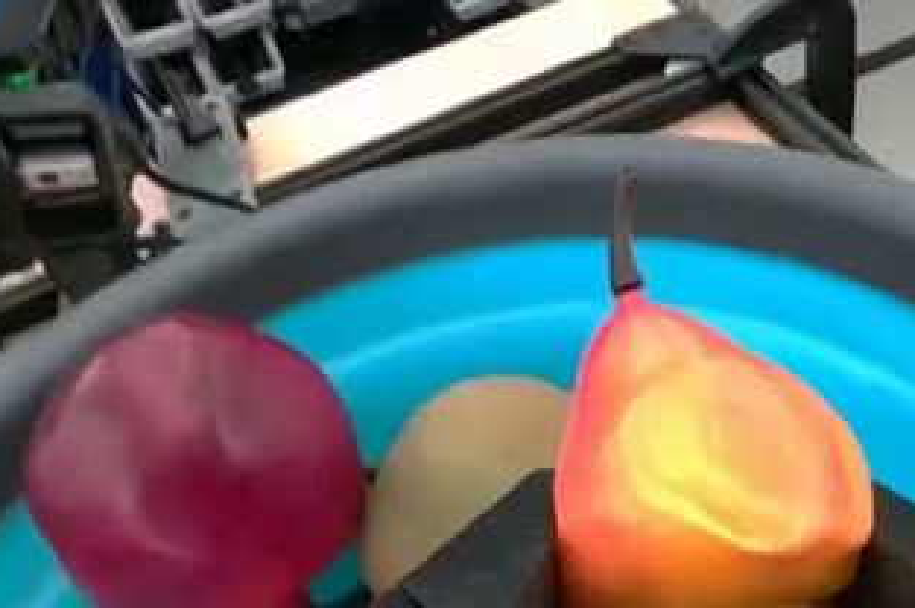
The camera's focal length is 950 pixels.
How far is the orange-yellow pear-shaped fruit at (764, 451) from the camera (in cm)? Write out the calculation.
True size ~ 3.0 cm
Edges: (570, 408), (870, 475)
Size in the image = sqrt((870 - 570)**2 + (475 - 408)**2) = 307 px
Depth = focal length * true size / size in the image = 950 * 3.0 / 307 = 9.3 cm
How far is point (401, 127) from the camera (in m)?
0.58
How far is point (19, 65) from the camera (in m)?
0.41
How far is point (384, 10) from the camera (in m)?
2.15
